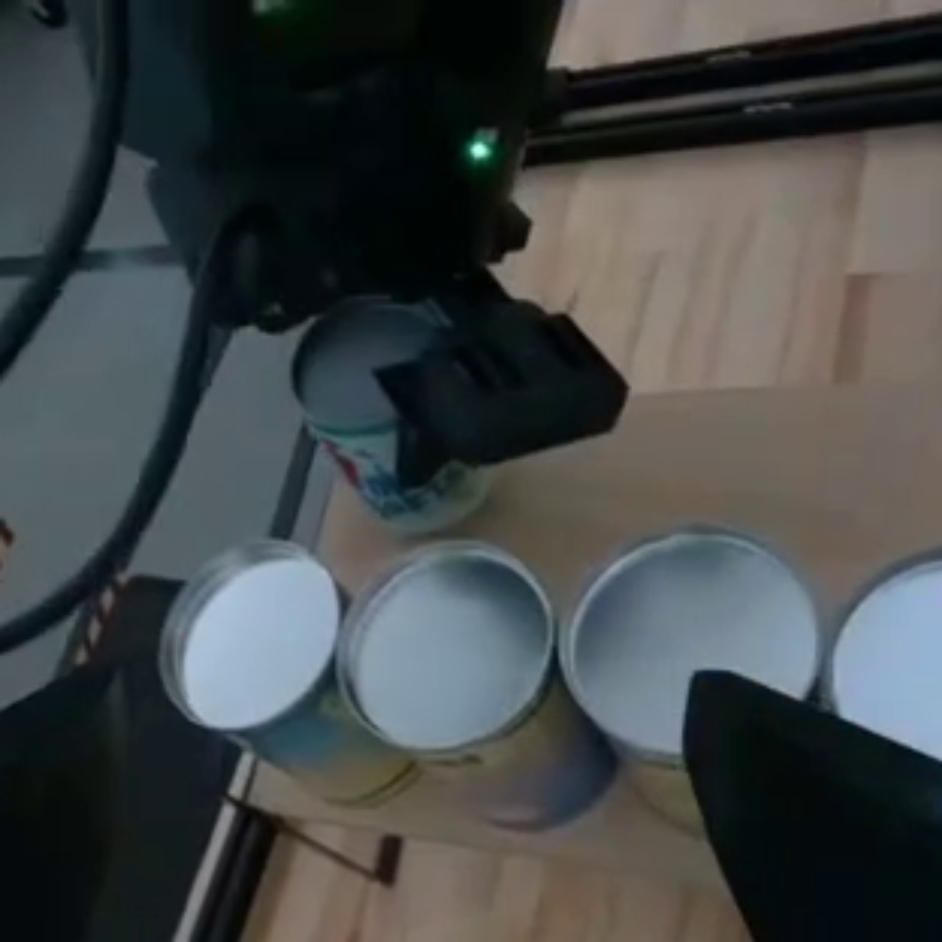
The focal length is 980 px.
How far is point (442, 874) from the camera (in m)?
0.511
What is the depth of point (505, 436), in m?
0.261
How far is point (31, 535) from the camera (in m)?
2.127
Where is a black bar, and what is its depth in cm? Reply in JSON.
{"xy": [919, 101], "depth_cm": 59.2}
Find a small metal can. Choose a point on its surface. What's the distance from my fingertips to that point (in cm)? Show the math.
Where the fingertips would meet: at (429, 724), depth ≈ 11.0 cm
Small metal can: at (698, 605), depth ≈ 26.3 cm
Forward = object depth - fingertip depth = 26.3 - 11.0 = 15.3 cm
Right of the fingertips ≈ 8.7 cm
Down from the fingertips ≈ -0.5 cm
Total distance = sqrt(forward^2 + right^2 + down^2) = sqrt(15.3^2 + 8.7^2 + (-0.5)^2) = 17.6 cm
